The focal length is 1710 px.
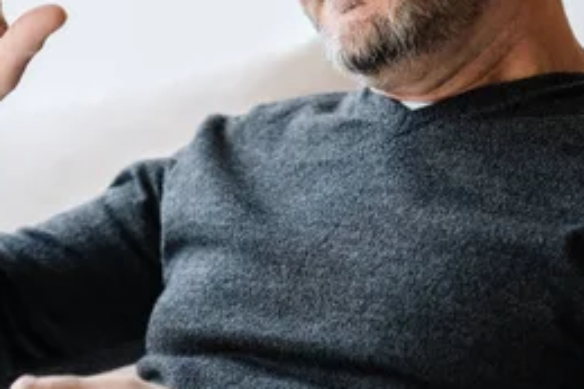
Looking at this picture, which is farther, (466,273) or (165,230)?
(165,230)

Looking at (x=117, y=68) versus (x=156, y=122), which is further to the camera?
(x=117, y=68)

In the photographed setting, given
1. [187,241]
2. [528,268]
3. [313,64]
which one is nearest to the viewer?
[528,268]

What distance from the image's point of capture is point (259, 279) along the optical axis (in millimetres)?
1313

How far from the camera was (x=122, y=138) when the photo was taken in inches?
69.7

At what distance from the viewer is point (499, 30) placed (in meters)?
1.41

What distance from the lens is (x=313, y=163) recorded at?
1.39 metres

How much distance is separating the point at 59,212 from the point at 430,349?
0.58 m

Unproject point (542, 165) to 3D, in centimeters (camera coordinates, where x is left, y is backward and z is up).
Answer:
(-18, -126, 2)

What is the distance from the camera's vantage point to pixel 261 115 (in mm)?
1511

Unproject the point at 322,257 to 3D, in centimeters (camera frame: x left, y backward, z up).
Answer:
(-2, -129, -5)

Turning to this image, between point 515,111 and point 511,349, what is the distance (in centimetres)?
22

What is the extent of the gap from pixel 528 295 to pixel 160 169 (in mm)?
484

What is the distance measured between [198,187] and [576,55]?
0.33m

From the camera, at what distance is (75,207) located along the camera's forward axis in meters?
1.58

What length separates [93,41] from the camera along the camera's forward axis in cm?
247

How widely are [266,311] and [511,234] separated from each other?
20cm

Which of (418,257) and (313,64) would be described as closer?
(418,257)

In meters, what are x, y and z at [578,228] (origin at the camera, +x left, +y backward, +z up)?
(-0.20, -1.20, -0.02)

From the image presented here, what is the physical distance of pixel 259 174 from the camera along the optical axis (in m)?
1.42

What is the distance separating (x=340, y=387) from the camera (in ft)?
4.05

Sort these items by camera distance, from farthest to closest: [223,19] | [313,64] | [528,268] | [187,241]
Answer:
[223,19] > [313,64] > [187,241] > [528,268]

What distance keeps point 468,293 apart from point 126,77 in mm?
1297
